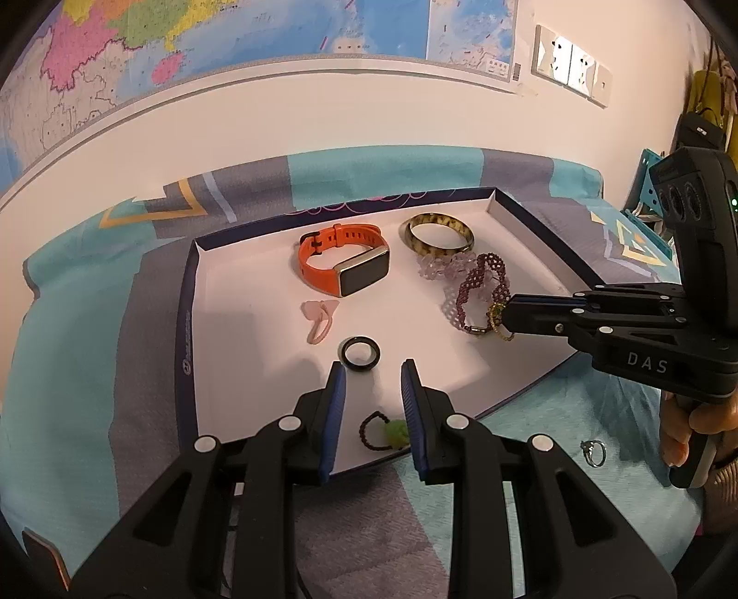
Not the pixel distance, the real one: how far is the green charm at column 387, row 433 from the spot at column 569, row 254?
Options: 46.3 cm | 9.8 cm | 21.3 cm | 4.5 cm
21.3 cm
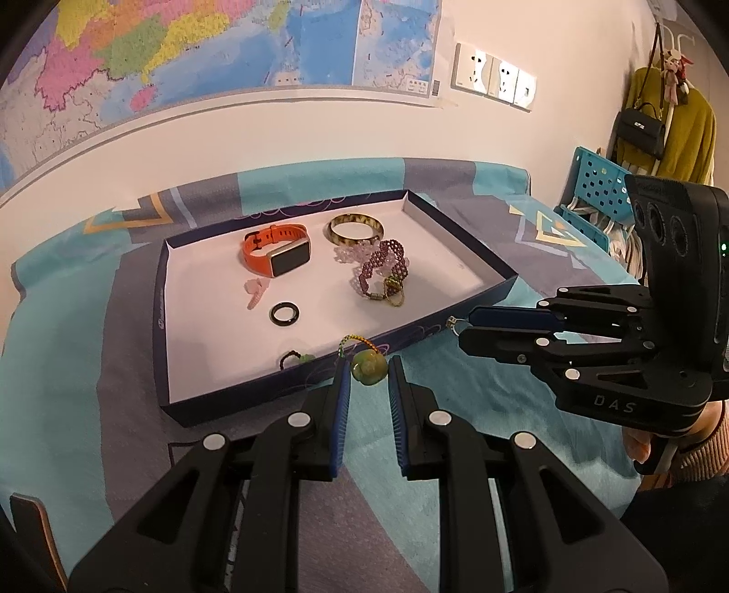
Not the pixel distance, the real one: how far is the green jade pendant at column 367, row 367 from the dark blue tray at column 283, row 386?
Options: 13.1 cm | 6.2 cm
6.2 cm
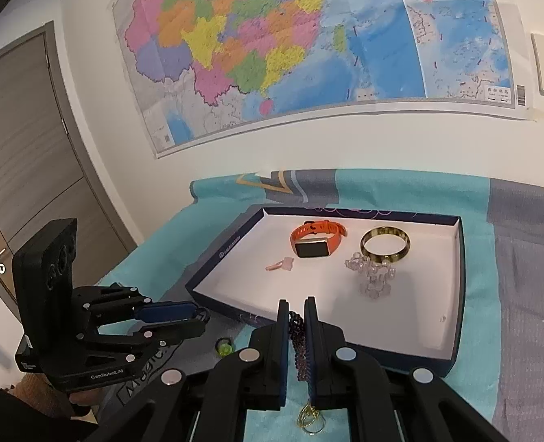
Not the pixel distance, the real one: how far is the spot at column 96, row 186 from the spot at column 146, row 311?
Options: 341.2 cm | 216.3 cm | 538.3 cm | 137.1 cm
137.1 cm
